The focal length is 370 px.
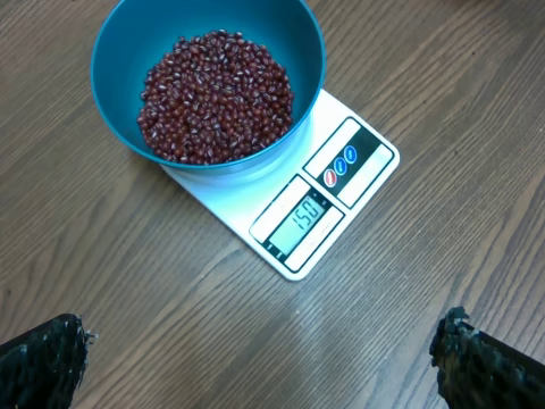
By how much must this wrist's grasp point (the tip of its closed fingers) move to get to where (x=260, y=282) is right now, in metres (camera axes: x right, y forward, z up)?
(-0.008, 0.224, -0.033)

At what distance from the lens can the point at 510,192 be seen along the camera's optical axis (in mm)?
337

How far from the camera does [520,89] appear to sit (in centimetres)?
36.3

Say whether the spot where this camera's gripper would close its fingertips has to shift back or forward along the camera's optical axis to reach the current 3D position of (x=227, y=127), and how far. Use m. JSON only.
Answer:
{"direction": "forward", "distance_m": 0.203}

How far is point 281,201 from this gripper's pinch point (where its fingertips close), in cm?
22.4

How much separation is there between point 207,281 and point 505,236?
0.27 m

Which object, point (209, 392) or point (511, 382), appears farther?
point (209, 392)

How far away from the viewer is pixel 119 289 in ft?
1.04

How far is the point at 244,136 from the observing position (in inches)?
11.64

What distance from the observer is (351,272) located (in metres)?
0.32

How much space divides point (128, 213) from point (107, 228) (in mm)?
24

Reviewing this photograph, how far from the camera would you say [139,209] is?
337 millimetres

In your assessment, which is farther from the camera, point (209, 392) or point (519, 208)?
point (519, 208)

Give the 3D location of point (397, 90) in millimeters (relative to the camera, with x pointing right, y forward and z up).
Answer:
(123, 365, 112)

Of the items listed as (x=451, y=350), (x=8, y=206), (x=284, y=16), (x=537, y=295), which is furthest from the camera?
(x=8, y=206)

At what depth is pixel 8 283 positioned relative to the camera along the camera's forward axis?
1.053 ft

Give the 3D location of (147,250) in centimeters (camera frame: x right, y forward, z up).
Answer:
(-11.2, 32.7, -4.1)

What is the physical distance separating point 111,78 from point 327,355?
277 millimetres

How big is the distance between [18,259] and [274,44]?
11.72 inches

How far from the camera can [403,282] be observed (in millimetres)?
318

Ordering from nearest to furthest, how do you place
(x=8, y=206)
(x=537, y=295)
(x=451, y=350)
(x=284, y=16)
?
(x=451, y=350) → (x=284, y=16) → (x=537, y=295) → (x=8, y=206)

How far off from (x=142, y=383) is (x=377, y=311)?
204 mm

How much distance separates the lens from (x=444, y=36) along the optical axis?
0.38 m

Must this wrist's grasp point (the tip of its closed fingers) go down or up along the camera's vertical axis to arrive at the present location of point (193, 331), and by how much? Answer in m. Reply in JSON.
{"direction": "down", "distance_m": 0.073}

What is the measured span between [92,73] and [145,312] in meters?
0.20

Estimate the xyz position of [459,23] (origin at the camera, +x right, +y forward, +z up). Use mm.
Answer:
(193, 384, 188)

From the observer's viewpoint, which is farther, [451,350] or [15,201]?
[15,201]
